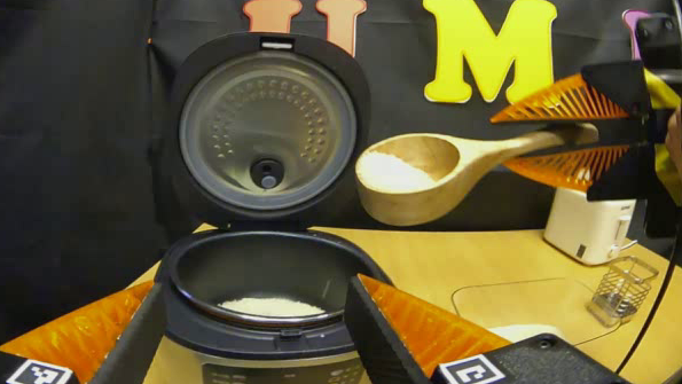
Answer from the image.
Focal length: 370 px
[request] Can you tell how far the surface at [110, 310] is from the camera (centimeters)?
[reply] around 11.0 cm
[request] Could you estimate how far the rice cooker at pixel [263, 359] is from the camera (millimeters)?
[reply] around 215 mm
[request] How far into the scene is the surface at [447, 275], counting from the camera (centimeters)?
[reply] around 64.6 cm
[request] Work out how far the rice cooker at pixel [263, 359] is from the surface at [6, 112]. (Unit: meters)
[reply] around 0.801 m
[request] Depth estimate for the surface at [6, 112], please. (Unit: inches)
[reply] around 20.7 in
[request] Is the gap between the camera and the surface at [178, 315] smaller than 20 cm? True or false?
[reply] false
